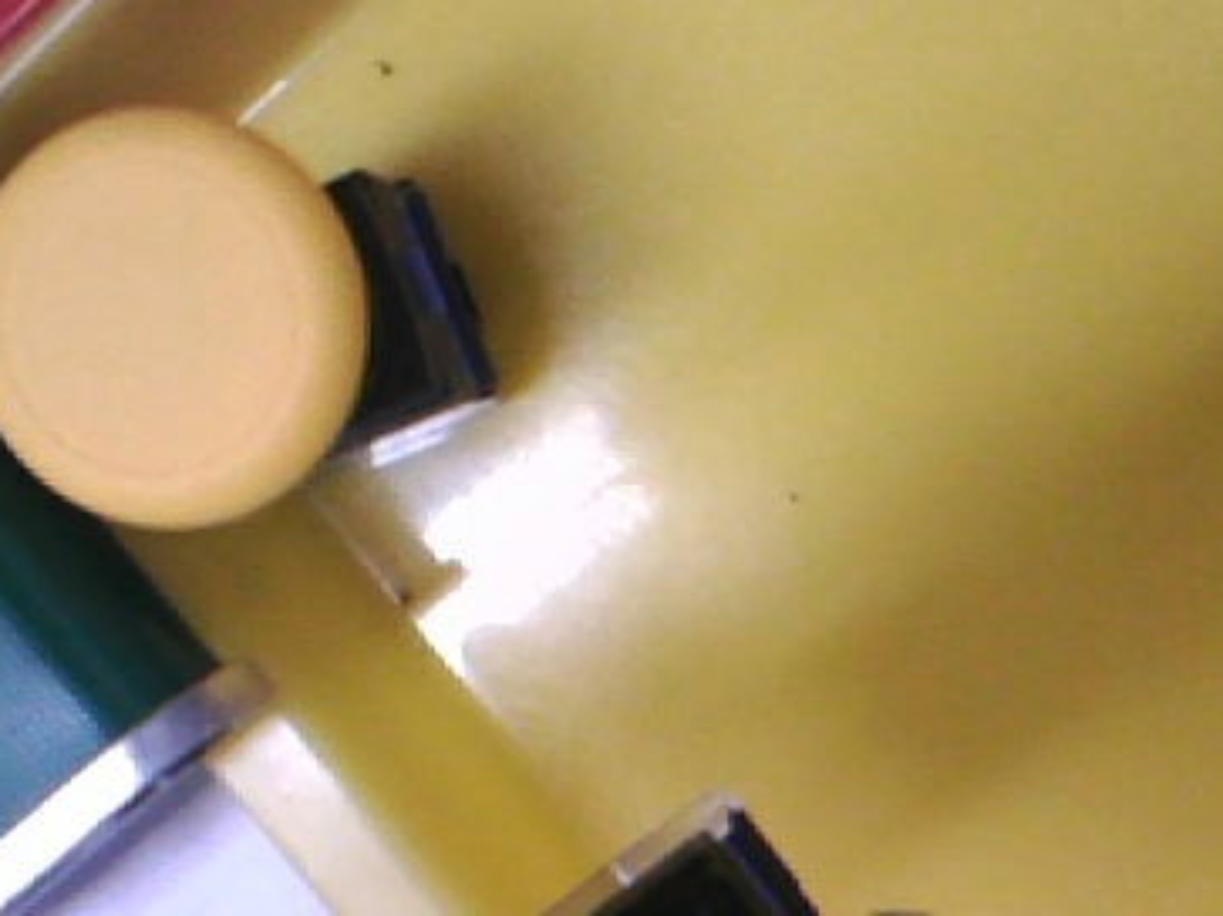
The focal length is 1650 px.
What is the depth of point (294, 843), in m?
0.21
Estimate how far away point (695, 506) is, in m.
0.23
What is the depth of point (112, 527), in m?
0.18
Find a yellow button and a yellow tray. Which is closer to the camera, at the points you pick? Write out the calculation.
Yellow button: at (163, 311), depth ~ 15.5 cm
Yellow tray: at (1086, 301), depth ~ 22.1 cm
Depths: 15.5 < 22.1
Closer to the camera: yellow button
